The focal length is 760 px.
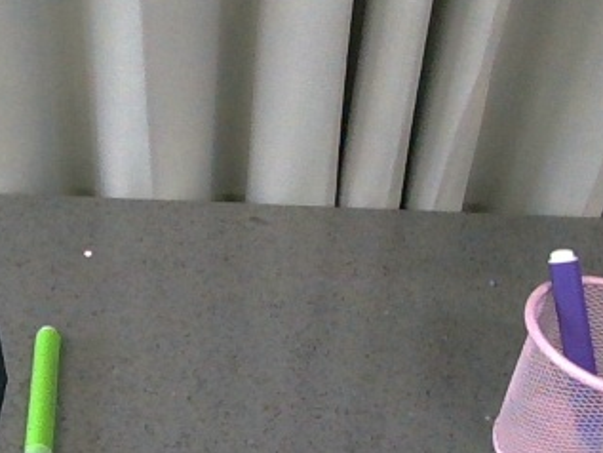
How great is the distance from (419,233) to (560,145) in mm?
149

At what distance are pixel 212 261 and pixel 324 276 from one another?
3.42 inches

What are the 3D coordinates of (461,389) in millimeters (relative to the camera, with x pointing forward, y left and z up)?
(499, -101, -103)

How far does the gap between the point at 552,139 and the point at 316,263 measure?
0.245 metres

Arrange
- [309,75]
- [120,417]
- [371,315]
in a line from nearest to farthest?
1. [120,417]
2. [371,315]
3. [309,75]

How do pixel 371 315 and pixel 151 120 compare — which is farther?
pixel 151 120

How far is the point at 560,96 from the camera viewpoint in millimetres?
657

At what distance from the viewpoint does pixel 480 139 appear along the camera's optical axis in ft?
2.184

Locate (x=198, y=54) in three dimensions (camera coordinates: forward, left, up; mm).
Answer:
(592, 82, 136)

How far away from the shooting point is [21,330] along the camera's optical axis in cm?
49.7

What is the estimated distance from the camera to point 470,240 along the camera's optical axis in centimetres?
65.0

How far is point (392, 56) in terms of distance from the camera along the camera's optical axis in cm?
59.3

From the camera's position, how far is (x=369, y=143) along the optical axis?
2.110 ft

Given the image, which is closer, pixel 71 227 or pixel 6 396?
pixel 6 396

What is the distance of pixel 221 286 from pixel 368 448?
0.561 feet

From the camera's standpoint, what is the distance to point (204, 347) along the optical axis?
50.5cm

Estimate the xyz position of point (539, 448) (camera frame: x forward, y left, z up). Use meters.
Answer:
(0.420, -0.125, -0.118)

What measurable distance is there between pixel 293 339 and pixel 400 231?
172 mm

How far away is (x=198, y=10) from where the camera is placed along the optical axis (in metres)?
0.571

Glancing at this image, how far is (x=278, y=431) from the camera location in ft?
1.479

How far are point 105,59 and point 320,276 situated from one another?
0.241 metres

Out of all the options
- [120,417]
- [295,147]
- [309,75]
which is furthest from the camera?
[295,147]

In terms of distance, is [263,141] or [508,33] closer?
[508,33]
